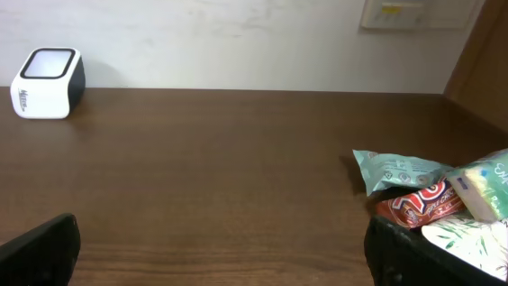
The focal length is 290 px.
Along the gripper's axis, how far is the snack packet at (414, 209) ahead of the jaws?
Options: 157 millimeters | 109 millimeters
157 millimeters
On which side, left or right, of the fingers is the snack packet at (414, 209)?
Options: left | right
right
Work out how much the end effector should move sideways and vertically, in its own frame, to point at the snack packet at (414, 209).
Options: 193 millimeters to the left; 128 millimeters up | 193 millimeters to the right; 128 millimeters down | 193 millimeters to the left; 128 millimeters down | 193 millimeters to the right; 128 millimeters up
193 millimeters to the right; 128 millimeters down
